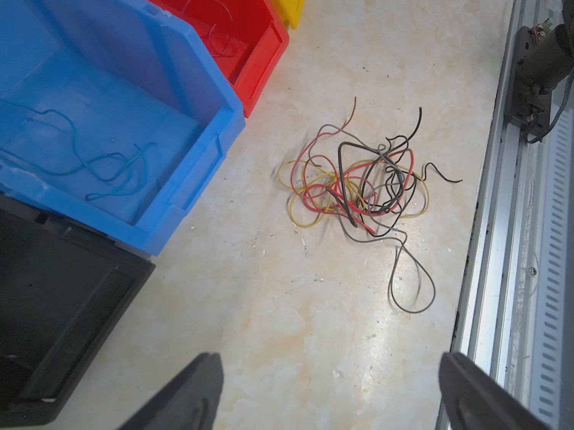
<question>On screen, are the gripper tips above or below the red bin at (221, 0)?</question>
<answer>Below.</answer>
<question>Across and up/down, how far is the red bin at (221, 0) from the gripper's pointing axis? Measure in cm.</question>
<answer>Left by 11.5 cm, up by 15.9 cm.</answer>
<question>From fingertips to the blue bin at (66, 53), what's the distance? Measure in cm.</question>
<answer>Roughly 39.6 cm.</answer>
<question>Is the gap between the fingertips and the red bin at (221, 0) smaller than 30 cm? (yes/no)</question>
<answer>No.</answer>
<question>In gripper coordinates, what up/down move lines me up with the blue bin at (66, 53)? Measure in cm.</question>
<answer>Up by 10.8 cm.</answer>
